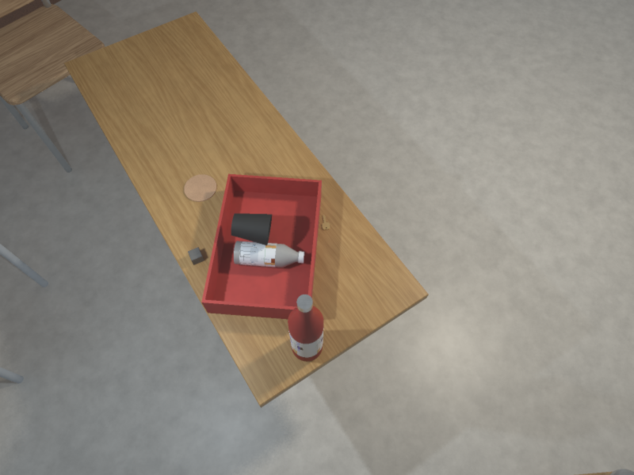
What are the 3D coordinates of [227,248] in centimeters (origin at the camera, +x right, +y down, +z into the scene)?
(-24.2, 2.9, 129.0)

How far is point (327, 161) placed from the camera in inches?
88.04

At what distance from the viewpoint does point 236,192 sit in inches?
54.20

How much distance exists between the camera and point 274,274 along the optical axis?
125.3 centimetres

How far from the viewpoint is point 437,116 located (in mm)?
2371

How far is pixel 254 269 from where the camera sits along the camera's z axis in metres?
1.260

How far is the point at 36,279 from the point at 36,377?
373 millimetres

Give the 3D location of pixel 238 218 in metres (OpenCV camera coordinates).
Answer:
(-0.195, -0.046, 1.187)

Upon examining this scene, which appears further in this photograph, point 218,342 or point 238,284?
point 218,342

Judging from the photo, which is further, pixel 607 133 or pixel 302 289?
pixel 607 133

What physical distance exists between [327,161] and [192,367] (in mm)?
1089

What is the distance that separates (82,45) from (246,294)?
1.405m

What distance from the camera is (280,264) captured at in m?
1.224

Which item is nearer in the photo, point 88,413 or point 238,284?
point 238,284

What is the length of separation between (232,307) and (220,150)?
53.7cm

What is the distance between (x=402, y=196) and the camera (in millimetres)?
2142

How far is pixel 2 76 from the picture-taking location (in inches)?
72.99
